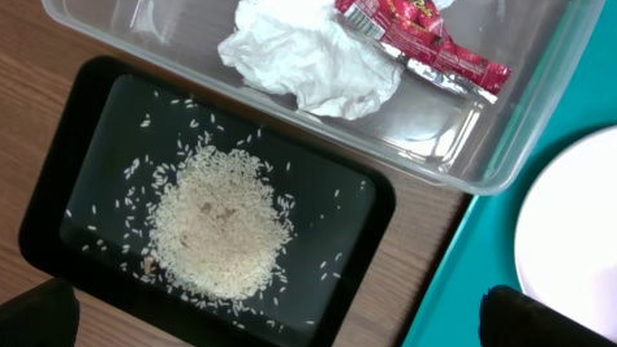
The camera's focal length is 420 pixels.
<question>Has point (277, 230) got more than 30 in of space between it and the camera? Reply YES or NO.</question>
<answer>NO</answer>
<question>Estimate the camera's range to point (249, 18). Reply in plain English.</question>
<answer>The estimated depth of point (249, 18) from the camera is 12.8 in.</answer>
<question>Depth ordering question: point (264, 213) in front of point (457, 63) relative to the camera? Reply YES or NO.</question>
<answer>NO</answer>
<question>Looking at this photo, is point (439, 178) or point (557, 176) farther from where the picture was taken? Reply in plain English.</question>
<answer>Seen from the camera, of point (439, 178) and point (557, 176) the further one is point (557, 176).</answer>
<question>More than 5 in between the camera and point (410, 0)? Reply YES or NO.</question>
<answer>YES</answer>
